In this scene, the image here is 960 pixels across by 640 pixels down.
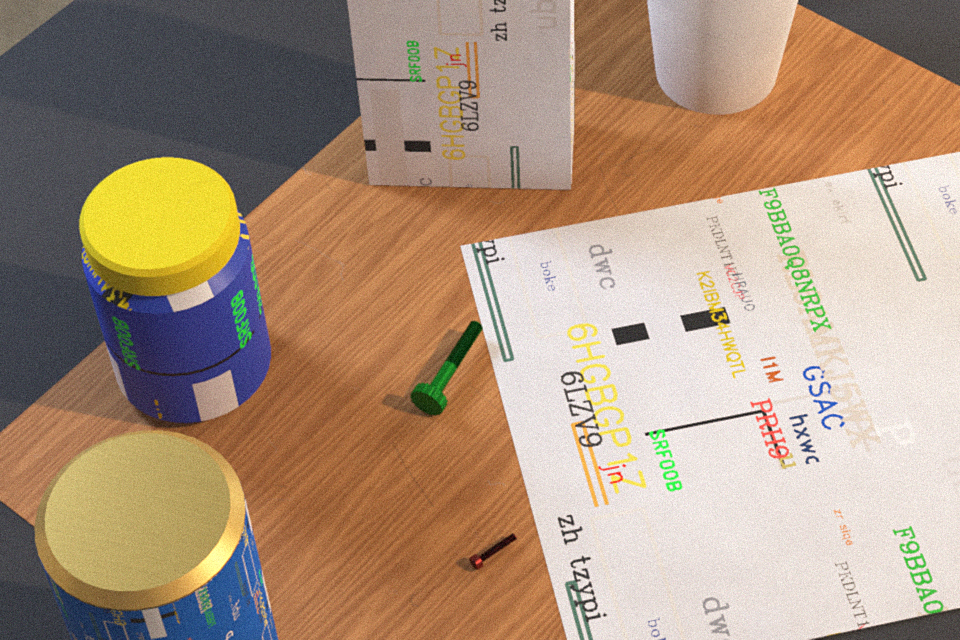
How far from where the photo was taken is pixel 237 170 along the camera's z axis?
35.20 inches

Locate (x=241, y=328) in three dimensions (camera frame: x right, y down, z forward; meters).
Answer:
(-0.090, 0.003, 0.780)

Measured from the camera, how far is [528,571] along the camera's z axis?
0.766m

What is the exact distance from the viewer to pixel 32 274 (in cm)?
86.3

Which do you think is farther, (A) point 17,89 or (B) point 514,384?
(A) point 17,89

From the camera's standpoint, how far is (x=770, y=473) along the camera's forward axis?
788mm

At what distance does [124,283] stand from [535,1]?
191 mm

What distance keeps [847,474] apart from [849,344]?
0.062 metres

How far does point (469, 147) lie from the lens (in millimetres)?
861

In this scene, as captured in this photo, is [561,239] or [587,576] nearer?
[587,576]

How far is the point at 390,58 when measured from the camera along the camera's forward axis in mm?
822

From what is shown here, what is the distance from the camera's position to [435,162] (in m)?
0.870

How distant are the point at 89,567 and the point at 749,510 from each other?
265 mm

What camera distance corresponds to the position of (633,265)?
85.2 cm

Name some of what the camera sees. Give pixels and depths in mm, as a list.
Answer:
- bolt (491,551): 767 mm

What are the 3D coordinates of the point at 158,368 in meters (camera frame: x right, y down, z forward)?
(-0.121, 0.018, 0.778)

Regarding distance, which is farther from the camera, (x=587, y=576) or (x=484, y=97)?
(x=484, y=97)

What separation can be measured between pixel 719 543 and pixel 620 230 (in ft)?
0.512
